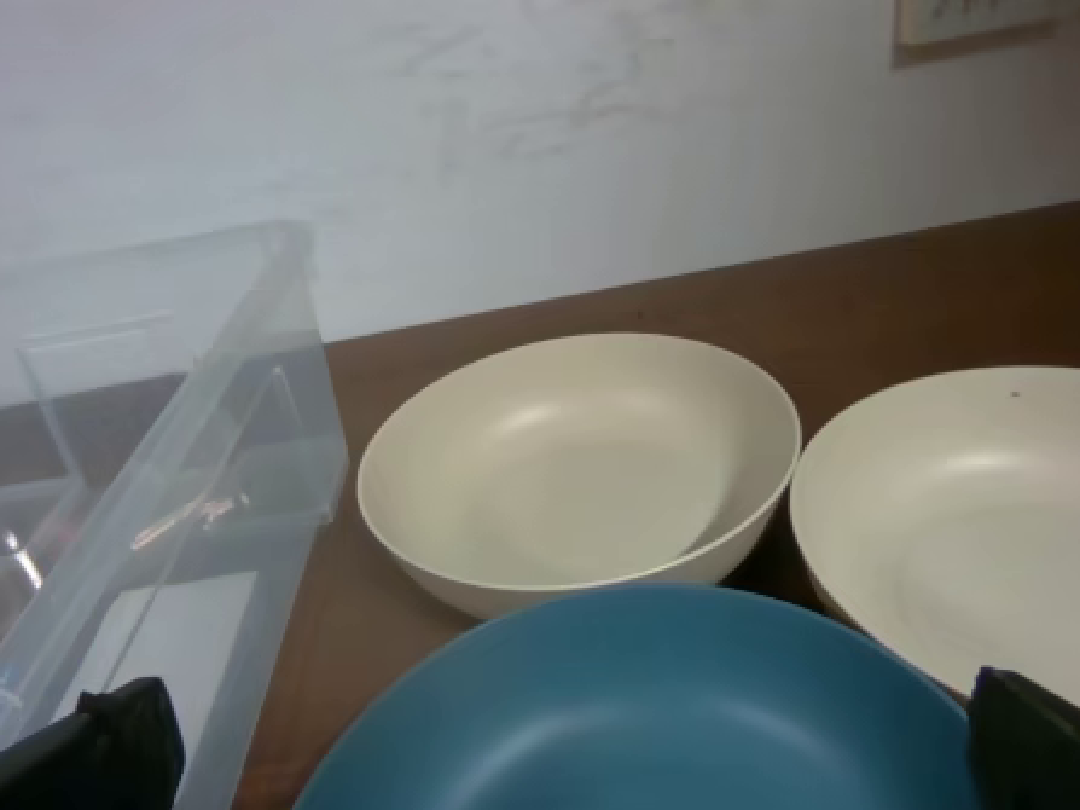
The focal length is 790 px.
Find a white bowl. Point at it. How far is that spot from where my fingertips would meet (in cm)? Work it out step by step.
Where the fingertips would meet: at (551, 720), depth ≈ 9.5 cm
White bowl: at (578, 470), depth ≈ 42.4 cm
Ahead = object depth − fingertip depth = 42.4 − 9.5 = 32.9 cm
Right of the fingertips ≈ 1.4 cm
Down from the fingertips ≈ -1.4 cm
Total distance = √(ahead² + right² + down²) = √(32.9² + 1.4² + (-1.4)²) = 33.0 cm
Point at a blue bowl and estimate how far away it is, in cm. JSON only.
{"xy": [653, 726], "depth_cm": 27.3}
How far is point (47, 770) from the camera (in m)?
0.074
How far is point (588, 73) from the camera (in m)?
0.540
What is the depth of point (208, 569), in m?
0.281
